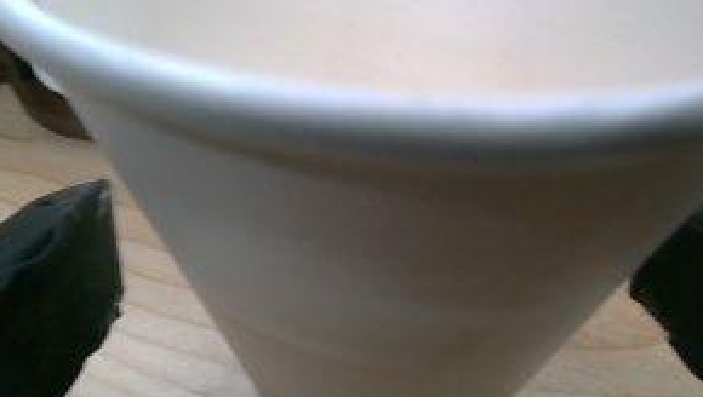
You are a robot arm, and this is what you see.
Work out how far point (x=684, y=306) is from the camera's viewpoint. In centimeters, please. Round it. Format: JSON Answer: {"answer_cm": 8}
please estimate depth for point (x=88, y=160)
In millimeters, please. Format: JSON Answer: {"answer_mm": 181}
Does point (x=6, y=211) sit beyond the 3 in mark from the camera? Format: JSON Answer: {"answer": true}
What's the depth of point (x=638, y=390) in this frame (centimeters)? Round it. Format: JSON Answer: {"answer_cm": 13}
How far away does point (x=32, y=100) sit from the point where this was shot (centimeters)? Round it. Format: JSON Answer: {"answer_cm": 19}
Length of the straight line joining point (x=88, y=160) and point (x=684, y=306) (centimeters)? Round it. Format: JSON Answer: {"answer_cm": 18}
